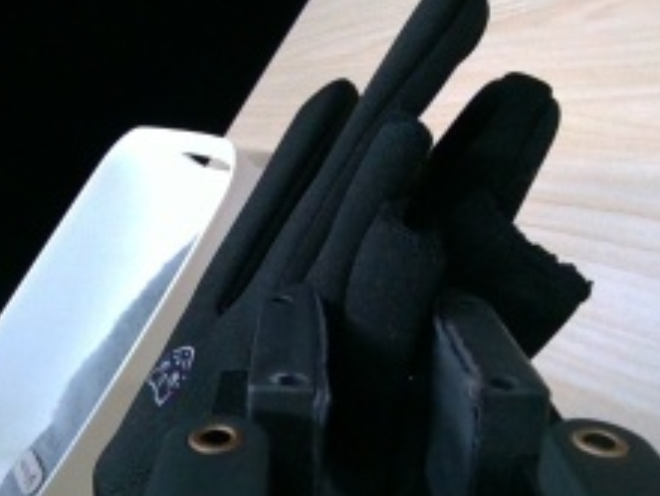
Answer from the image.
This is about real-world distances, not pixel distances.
The direct distance between the spot at pixel (461, 434) and the spot at pixel (64, 336) works out to 45.5 cm.
Comparing how far the spot at pixel (398, 189) and the spot at pixel (276, 141) are from the camera, the nearer is the spot at pixel (398, 189).
The distance of the spot at pixel (216, 168) from the spot at pixel (276, 141) is about 9.8 cm.
